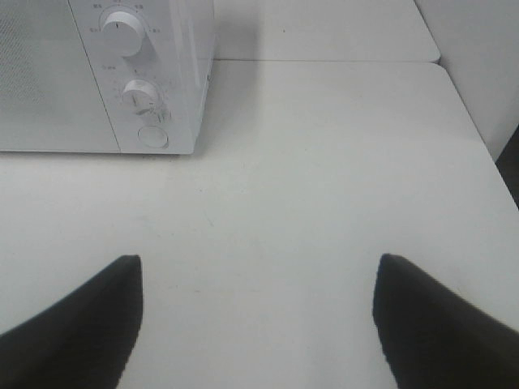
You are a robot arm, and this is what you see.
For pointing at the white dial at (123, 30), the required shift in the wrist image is up.
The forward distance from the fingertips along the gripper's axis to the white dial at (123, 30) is 0.299 m.
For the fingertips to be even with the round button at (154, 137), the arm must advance 0.381 m.
